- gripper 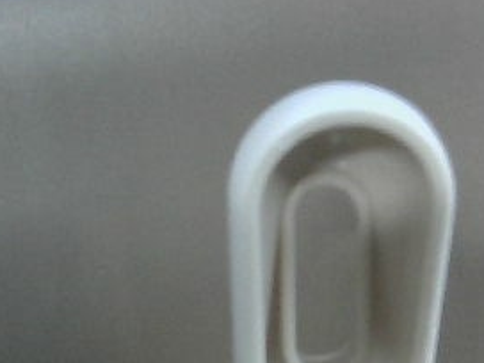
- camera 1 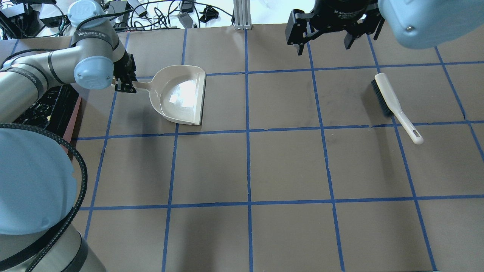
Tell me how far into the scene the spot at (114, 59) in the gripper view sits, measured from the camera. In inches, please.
8.2 inches.

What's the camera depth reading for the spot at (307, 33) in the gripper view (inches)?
Approximately 8.2 inches.

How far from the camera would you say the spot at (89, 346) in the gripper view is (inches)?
It's 8.2 inches away.

